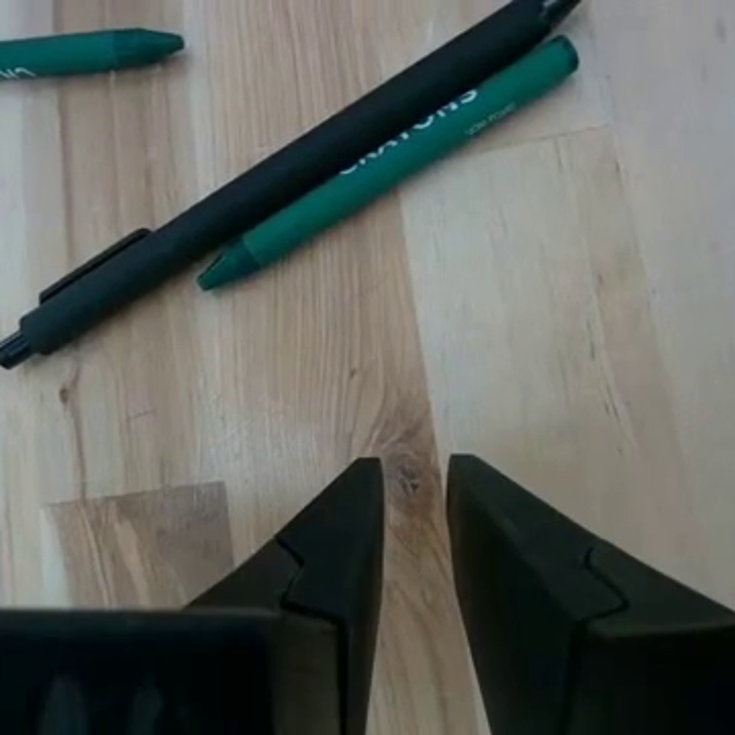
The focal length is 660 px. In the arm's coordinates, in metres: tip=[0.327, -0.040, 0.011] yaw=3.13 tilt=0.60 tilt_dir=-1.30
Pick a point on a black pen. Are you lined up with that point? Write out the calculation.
Black pen: at (272, 184)
Spot straight below the gripper: (429, 493)
Error right in the picture ≈ -0.030 m
Error up in the picture ≈ 0.063 m
Picture right, in the arm's axes = (cos(yaw), sin(yaw)) = (cos(3.13), sin(3.13)) = (-1.000, 0.012)
Picture up, in the arm's axes = (-sin(yaw), cos(yaw)) = (-0.012, -1.000)
Move = error right × picture right + error up × picture up = -0.030 × (-1.000, 0.012) + 0.063 × (-0.012, -1.000) = (0.029, -0.063) m
New position = tip + move = (0.327, -0.040) + (0.029, -0.063) = (0.356, -0.103) m
Length of the move = √(0.029² + (-0.063)²) = 0.069 m
Lined up (within 0.02 m)? 0.069 ≥ 0.02, so no
